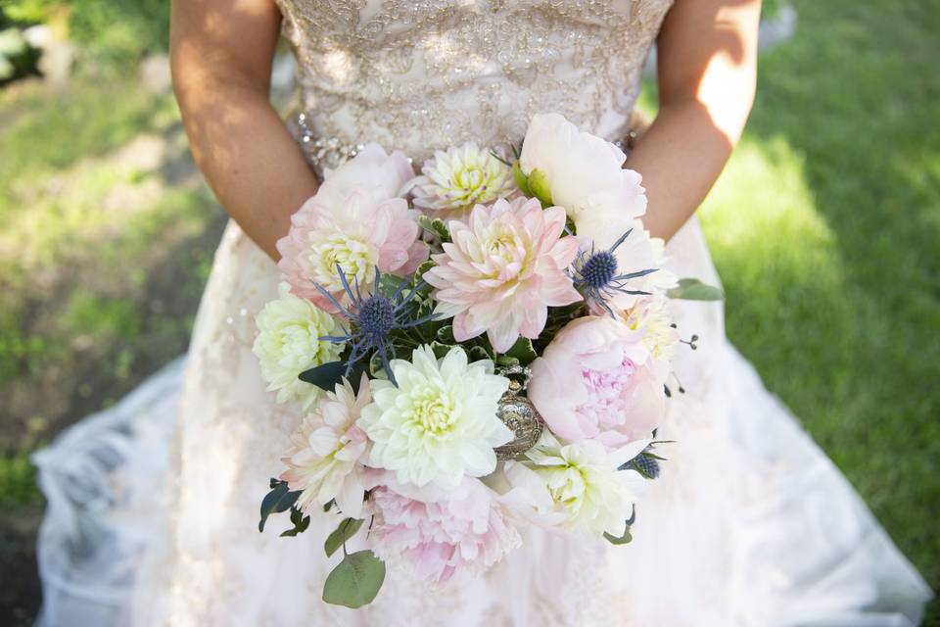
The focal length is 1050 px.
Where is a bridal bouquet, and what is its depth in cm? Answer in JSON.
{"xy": [469, 354], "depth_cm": 71.2}
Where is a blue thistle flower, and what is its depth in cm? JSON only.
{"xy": [372, 319], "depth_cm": 66.7}
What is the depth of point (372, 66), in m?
0.910
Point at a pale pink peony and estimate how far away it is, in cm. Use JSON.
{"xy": [439, 527], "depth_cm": 68.4}
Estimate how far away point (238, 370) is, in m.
1.030
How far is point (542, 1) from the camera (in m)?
0.859
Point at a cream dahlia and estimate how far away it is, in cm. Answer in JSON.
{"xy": [504, 270], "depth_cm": 66.2}
